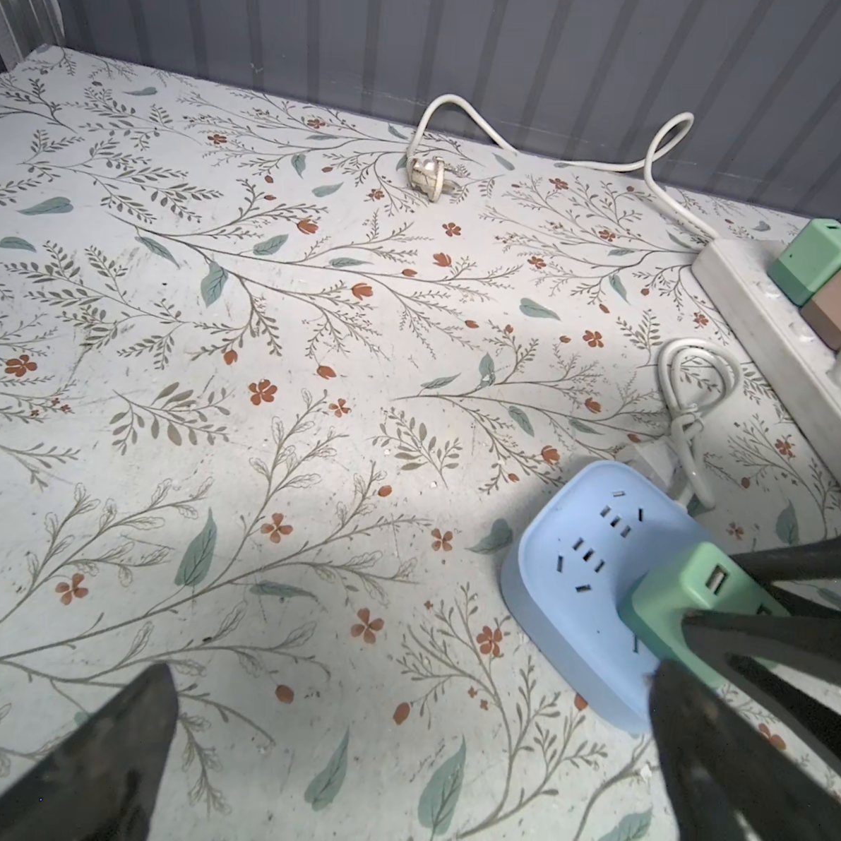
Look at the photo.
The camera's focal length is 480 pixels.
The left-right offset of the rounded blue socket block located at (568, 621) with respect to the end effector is 0.07m to the right.
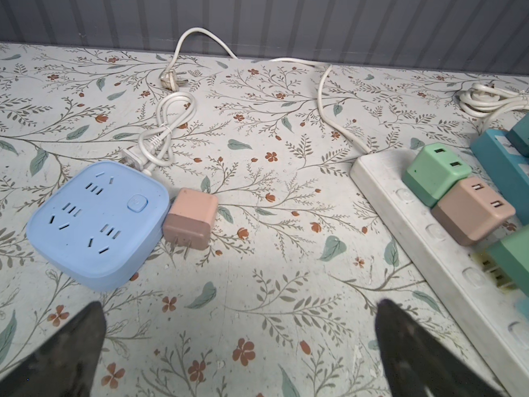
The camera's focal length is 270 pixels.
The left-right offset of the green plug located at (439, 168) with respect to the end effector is 0.19m to the right.
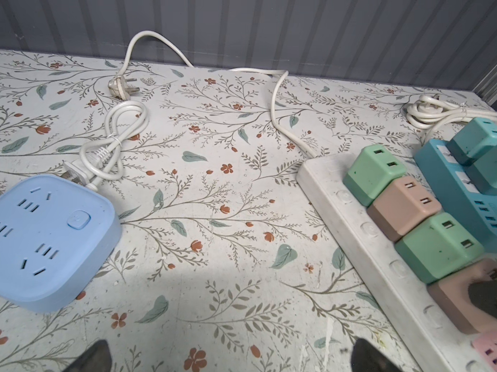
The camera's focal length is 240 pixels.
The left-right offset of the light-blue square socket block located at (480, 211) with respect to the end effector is 0.30m to the right.
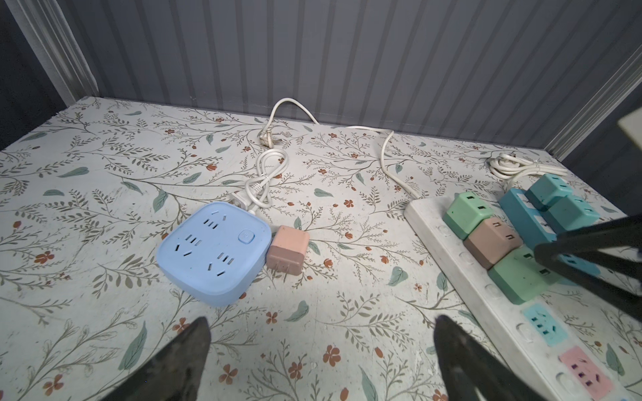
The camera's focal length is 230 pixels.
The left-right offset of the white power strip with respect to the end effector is 0.20m to the right.
